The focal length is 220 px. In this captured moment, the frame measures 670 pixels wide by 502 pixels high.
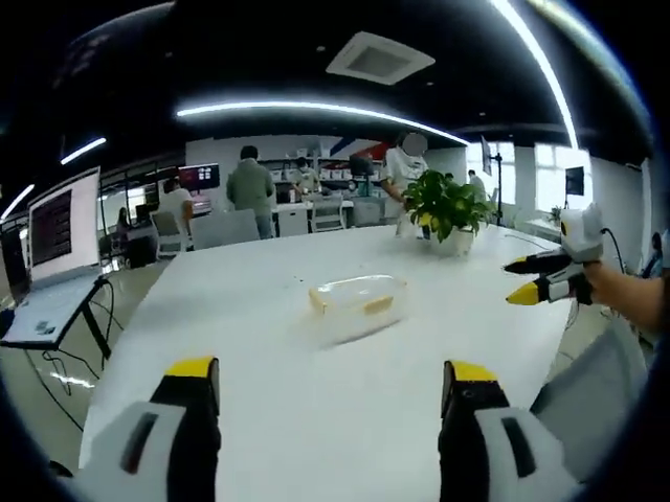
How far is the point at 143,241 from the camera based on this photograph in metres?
3.048

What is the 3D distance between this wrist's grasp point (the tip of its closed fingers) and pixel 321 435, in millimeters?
170

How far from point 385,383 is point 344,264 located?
50.5cm

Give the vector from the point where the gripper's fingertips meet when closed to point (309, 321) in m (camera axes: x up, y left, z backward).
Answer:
(-0.074, 0.041, -0.308)

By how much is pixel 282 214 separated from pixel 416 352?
293.7 centimetres

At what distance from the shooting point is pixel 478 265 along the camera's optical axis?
2.247ft

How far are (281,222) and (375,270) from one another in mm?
2573

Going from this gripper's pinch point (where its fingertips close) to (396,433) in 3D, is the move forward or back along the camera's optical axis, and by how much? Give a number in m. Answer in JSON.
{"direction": "forward", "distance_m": 0.066}

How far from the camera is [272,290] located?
572 mm

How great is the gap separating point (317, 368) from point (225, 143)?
5950 millimetres

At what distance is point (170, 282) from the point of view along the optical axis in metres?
0.621

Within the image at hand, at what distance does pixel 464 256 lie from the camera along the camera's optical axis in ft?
2.546

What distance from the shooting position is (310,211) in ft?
10.822

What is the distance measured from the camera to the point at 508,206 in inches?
146.73

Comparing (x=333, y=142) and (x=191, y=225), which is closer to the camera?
(x=191, y=225)

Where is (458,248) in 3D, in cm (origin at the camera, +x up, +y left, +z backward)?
(4.3, -47.9, -73.4)

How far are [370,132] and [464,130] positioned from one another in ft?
9.082

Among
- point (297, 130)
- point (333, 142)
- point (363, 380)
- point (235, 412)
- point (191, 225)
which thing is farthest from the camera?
point (333, 142)

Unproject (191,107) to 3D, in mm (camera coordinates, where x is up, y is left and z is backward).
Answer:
(2811, 2577, -2710)

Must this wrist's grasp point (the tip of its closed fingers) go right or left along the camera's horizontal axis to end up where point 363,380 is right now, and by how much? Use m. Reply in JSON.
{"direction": "right", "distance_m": 0.050}

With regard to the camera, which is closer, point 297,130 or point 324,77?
point 324,77

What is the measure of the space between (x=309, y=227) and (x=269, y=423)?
317.1 centimetres

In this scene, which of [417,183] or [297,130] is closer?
[417,183]

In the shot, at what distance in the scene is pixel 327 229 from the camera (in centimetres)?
335.2

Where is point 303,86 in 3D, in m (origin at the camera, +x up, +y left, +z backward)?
(3.063, 0.492, -2.988)

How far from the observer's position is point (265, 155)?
5111 mm

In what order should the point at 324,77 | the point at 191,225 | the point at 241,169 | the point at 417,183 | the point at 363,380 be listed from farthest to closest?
the point at 324,77
the point at 241,169
the point at 191,225
the point at 417,183
the point at 363,380
